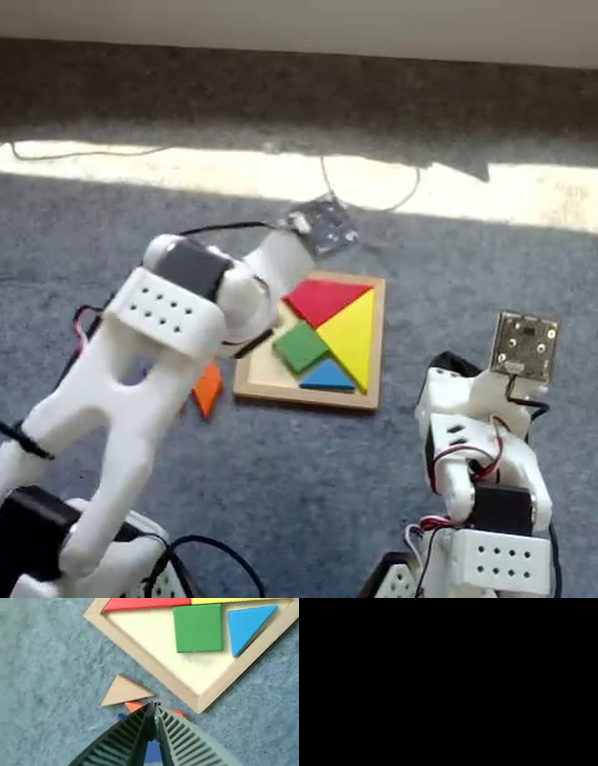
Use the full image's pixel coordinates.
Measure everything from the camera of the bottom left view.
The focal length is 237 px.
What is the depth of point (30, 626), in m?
0.205
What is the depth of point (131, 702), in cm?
20.0
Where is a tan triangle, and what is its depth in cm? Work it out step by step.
Position in the image: (123, 692)
Edge pixels: (122, 674), (128, 701)
Size in pixels = sqrt((128 - 122)^2 + (701 - 674)^2) = 28 px
Actual size ≈ 2.3 cm
Distance = focal length * actual size / size in pixels = 237 * 2.3 / 28 = 19.5 cm
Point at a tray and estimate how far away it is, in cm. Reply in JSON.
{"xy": [147, 634], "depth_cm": 18.9}
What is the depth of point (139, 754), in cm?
10.4
